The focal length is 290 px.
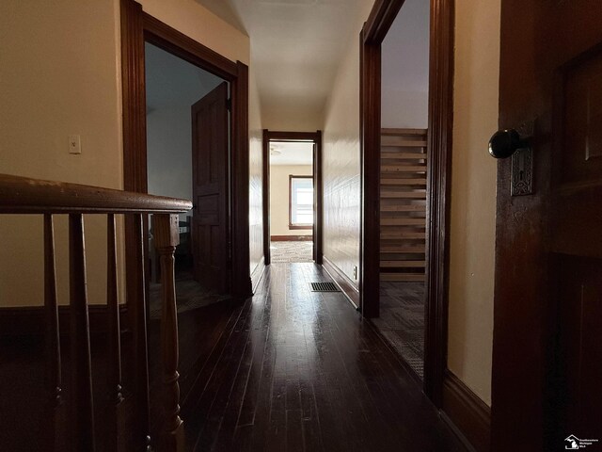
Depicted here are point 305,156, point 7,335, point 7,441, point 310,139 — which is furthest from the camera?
point 305,156

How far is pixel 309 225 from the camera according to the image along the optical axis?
10.2 meters

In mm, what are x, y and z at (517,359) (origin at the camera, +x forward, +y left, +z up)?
(589, -444, -272)

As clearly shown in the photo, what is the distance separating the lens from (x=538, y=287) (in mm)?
543

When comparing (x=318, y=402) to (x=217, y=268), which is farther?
(x=217, y=268)

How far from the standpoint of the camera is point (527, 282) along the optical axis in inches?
22.3

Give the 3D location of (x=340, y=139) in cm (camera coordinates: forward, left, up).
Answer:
(341, -46, 102)

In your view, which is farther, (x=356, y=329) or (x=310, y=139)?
(x=310, y=139)

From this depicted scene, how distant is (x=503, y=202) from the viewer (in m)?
0.63

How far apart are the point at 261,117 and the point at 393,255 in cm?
304

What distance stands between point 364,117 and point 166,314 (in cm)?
203

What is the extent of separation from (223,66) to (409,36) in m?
1.79

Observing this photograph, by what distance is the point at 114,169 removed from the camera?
1911mm

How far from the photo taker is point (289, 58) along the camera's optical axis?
129 inches

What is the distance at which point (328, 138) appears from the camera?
4270mm

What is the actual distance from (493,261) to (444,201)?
311mm

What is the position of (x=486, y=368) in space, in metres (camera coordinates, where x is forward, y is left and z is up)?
(0.92, -0.60, -0.46)

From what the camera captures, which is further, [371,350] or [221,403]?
[371,350]

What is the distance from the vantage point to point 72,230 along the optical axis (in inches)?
22.2

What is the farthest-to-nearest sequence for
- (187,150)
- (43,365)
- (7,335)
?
(187,150), (7,335), (43,365)

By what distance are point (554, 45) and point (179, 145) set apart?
436cm

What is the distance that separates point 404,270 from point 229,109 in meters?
2.69

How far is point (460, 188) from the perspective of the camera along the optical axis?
106 cm
